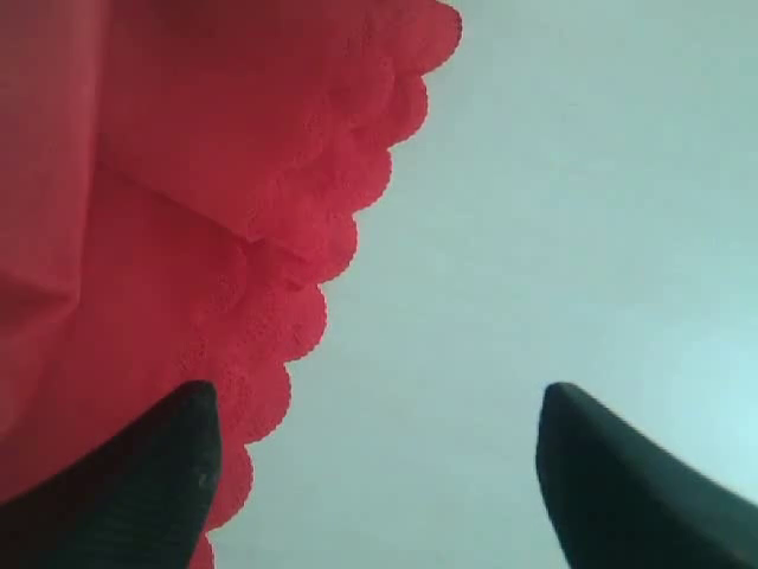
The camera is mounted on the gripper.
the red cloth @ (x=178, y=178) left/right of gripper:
left
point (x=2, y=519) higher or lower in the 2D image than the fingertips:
lower
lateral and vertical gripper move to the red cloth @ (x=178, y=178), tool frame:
left 3.2 inches; up 0.9 inches
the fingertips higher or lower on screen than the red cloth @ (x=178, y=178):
lower
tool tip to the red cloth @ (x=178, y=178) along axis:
5.4 inches
